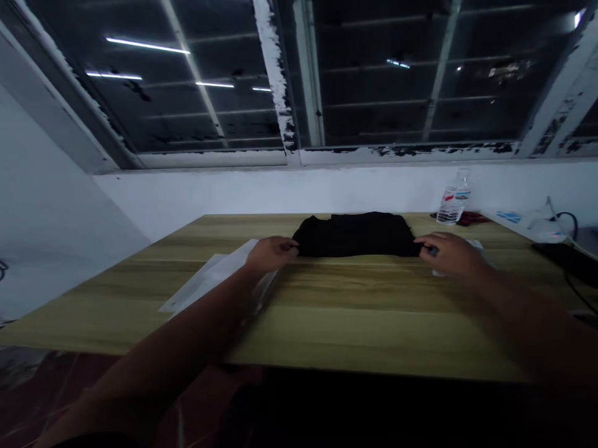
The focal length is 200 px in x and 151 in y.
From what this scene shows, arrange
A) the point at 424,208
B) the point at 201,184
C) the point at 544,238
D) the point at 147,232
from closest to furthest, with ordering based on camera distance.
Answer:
1. the point at 544,238
2. the point at 424,208
3. the point at 201,184
4. the point at 147,232

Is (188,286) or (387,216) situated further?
(387,216)

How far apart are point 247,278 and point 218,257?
20.8cm

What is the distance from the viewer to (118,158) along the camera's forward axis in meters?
1.04

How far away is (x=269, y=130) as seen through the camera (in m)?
0.76

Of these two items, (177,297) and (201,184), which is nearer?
(177,297)

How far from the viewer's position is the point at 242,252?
576 mm

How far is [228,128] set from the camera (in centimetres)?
82.7

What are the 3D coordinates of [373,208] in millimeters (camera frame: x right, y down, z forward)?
(284, -80, 721)

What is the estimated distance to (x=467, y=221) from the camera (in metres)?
0.58

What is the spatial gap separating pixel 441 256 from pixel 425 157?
51.7cm

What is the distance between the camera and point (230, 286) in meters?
0.40

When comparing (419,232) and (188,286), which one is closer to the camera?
(188,286)

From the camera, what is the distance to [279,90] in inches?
24.33

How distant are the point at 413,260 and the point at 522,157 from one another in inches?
25.77

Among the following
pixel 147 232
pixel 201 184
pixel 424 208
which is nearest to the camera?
pixel 424 208

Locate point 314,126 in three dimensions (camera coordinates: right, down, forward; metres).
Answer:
(0.056, -0.449, 0.697)

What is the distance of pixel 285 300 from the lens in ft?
1.31

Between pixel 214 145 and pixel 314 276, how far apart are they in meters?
0.82

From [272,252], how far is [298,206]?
1.275 ft

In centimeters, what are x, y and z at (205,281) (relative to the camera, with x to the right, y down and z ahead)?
(-20.2, 16.8, 48.9)

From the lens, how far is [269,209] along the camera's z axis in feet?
2.70

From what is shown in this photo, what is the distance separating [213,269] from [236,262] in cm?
5.2
